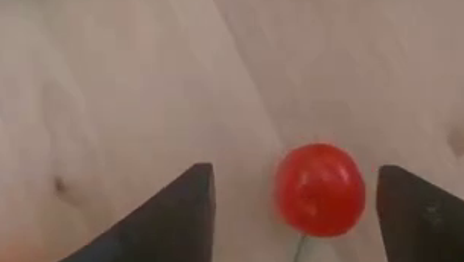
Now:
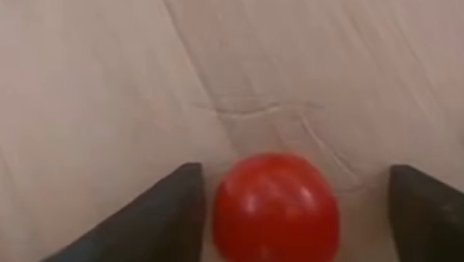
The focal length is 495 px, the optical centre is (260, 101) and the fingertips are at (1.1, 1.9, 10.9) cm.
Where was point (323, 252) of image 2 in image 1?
[353, 213]
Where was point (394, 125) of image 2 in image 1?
[398, 125]
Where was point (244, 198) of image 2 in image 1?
[298, 174]
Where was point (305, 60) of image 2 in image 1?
[334, 77]
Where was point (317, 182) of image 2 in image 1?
[349, 163]
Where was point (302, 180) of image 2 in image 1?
[338, 161]
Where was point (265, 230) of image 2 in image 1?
[314, 195]
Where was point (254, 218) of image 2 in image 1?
[307, 187]
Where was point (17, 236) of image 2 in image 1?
[121, 206]
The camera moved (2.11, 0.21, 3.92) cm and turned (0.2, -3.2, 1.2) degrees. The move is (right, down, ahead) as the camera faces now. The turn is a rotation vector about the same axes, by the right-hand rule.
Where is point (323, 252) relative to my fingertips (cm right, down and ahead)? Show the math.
Same point in image 1: (353, 213)
Lens distortion: small
Without the rotation = (353, 213) rotated by (-0.2, 3.2, -1.2) degrees = (384, 214)
Parallax in x = 384 - 323 = 61 px
Pixels from centre = 384 - 260 = 124 px
Depth = (focal length · move right - pixels from centre · move ahead) / parallax = (495 · 2.11 - 124 · 3.92) / 61 = (1044.45 - 486.08) / 61 = 558.37 / 61 = 9.2 cm
Right of the camera = (x - centre x) · depth / focal length = (323 - 260) · 9.2 / 495 = 1.2 cm
Down from the camera = (y - centre y) · depth / focal length = (252 - 101) · 9.2 / 495 = 2.8 cm
Offset = (right, down, depth) - fingertips = (1.2, 2.8, 9.2) - (1.1, 1.9, 10.9) = (0.1, 0.9, -1.7) cm
Between the fingers? yes
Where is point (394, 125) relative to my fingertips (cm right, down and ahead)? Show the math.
Same point in image 1: (398, 125)
Lens distortion: small
Without the rotation = (398, 125) rotated by (-0.2, 3.2, -1.2) degrees = (429, 124)
Parallax in x = 429 - 394 = 35 px
Pixels from centre = 429 - 260 = 169 px
Depth = (focal length · move right - pixels from centre · move ahead) / parallax = (495 · 2.11 - 169 · 3.92) / 35 = (1044.45 - 662.48) / 35 = 381.97 / 35 = 10.9 cm
Right of the camera = (x - centre x) · depth / focal length = (394 - 260) · 10.9 / 495 = 3.0 cm
Down from the camera = (y - centre y) · depth / focal length = (125 - 101) · 10.9 / 495 = 0.5 cm
Offset = (right, down, depth) - fingertips = (3.0, 0.5, 10.9) - (1.1, 1.9, 10.9) = (1.9, -1.4, 0.0) cm
Between the fingers? maybe
